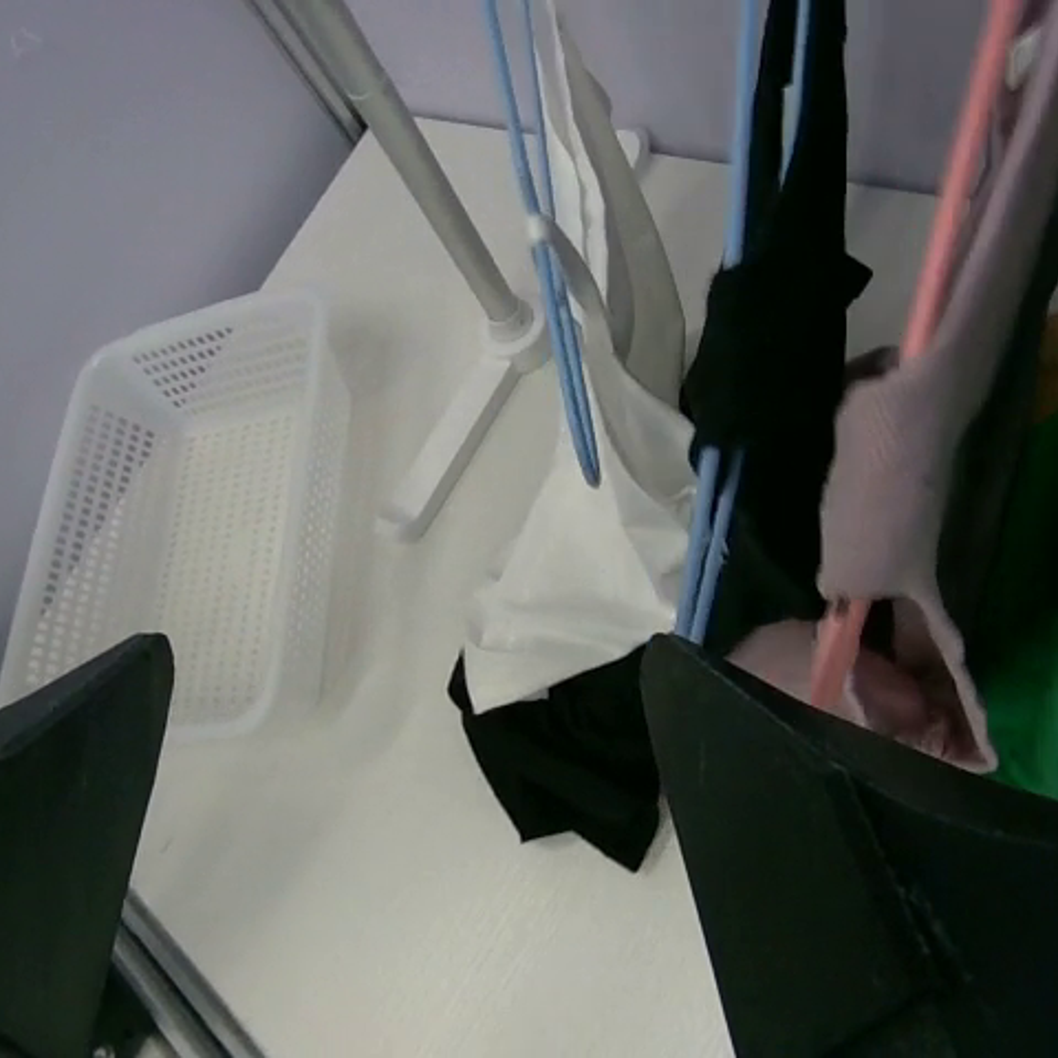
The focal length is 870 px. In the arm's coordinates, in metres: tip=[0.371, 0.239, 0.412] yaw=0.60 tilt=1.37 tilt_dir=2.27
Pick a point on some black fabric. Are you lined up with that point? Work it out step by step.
Black fabric: pixel (565, 759)
Spot straight below the gripper: (749, 874)
Error right in the image ≈ -0.085 m
Error up in the image ≈ 0.064 m
Image right, in the arm's axes = (cos(yaw), sin(yaw)) = (cos(0.60), sin(0.60)) = (0.825, 0.565)
Image up, in the arm's axes = (-sin(yaw), cos(yaw)) = (-0.565, 0.825)
Move = error right × image right + error up × image up = -0.085 × (0.825, 0.565) + 0.064 × (-0.565, 0.825) = (-0.106, 0.005) m
Goal = tip + move = (0.371, 0.239) + (-0.106, 0.005) = (0.265, 0.244) m
Distance to move = √((-0.106)² + 0.005²) = 0.106 m
Lined up (within 0.02 m)? 0.106 ≥ 0.02, so no
